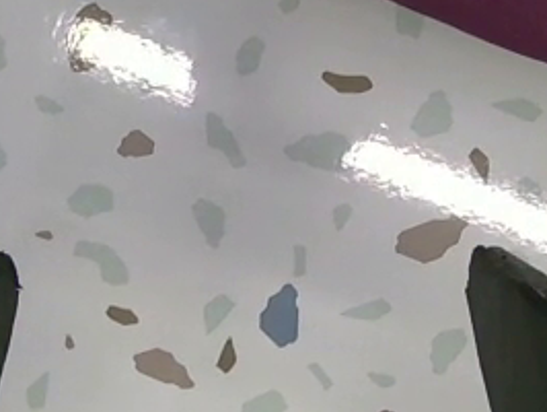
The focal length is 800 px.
Q1. what is distance between point 282,1 and point 471,357
I need it in cm. Number only.
A1. 12.4

Q2. is point 278,231 closer than 60 cm to the camera
(yes/no)
A2. yes

Q3. Distance of point 120,200 from the lens (cm)? Number only.
A3. 24.6

Q4. dist point 198,27 to point 367,237 (cm)? Number only.
A4. 8.0

Q5. How far do you reckon point 278,231 is from point 120,200 (cm)? Number only.
A5. 4.9

Q6. Given point 198,27 and point 202,369, return the one farther from the camera.
A6. point 202,369

